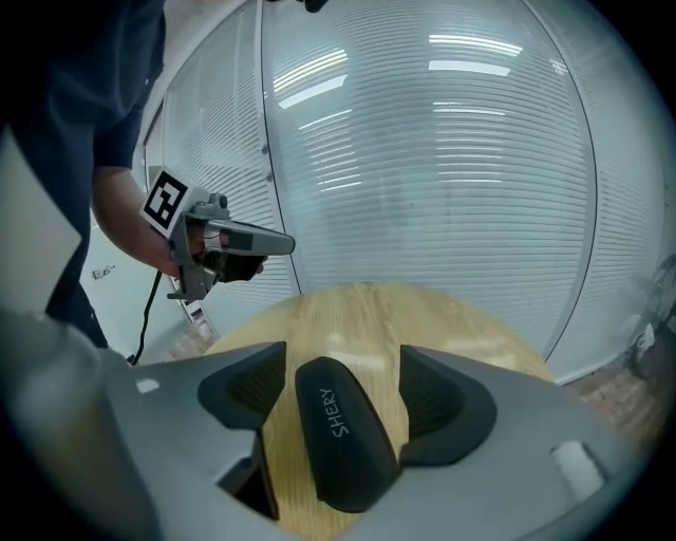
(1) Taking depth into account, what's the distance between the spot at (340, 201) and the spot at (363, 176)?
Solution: About 3.7 inches.
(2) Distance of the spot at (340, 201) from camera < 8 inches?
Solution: No.
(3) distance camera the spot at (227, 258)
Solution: About 7.2 inches.
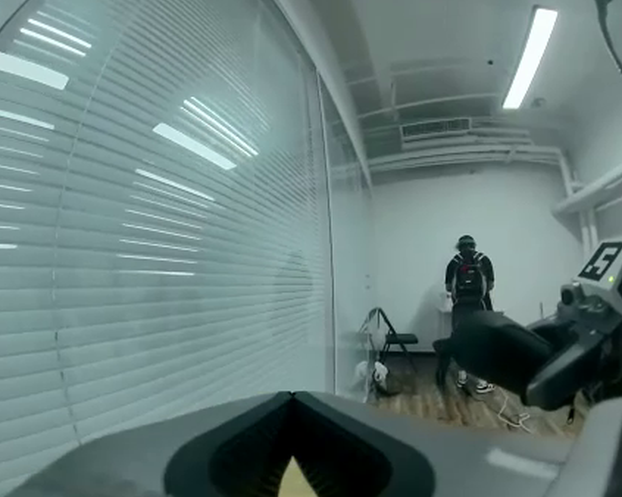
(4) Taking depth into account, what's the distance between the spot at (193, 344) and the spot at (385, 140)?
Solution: About 147.0 inches.
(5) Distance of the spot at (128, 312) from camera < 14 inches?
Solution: Yes.
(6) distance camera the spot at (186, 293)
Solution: About 12.5 inches.
